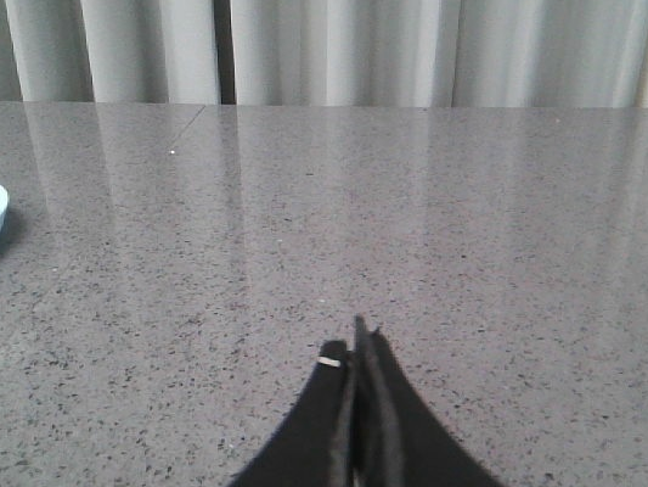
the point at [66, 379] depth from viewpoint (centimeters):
27
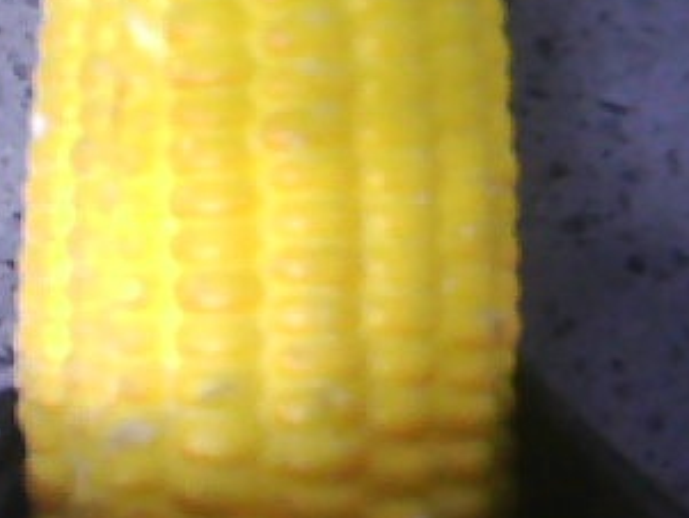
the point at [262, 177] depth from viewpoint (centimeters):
9
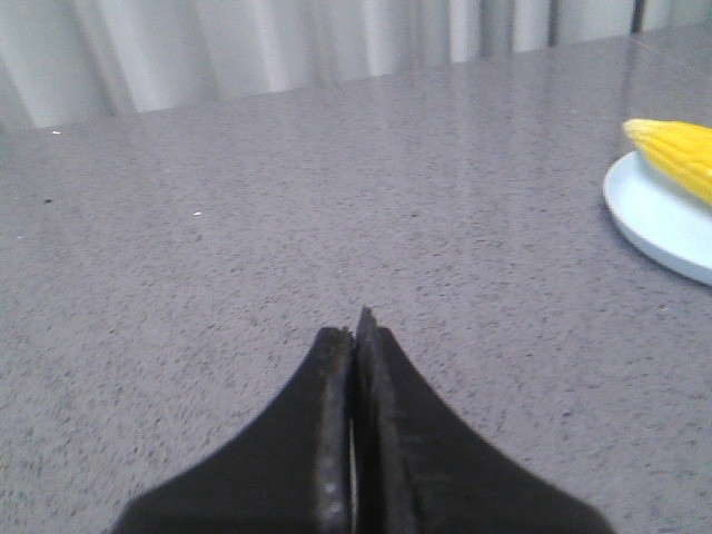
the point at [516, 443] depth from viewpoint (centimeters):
26
